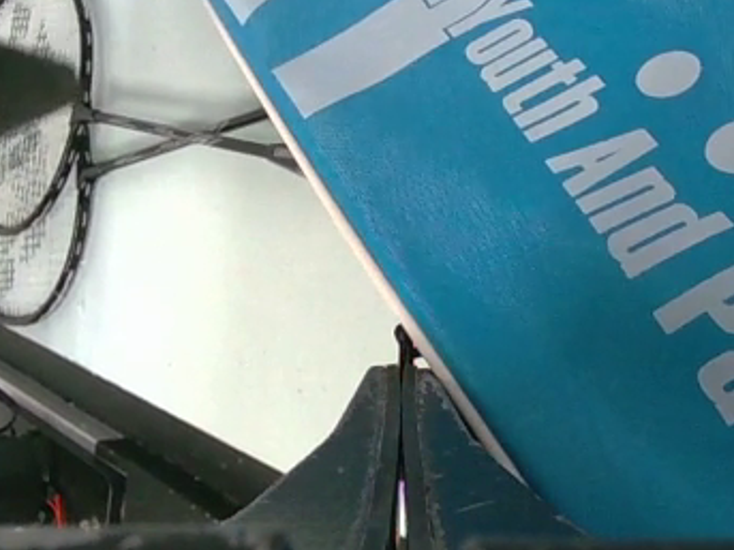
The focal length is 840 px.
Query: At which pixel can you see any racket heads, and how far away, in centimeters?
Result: (26,172), 62.1 cm
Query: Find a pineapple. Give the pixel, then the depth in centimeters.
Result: No pineapple in this image
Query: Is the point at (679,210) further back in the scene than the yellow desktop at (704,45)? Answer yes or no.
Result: No yellow desktop visible
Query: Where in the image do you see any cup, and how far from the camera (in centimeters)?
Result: Not in frame
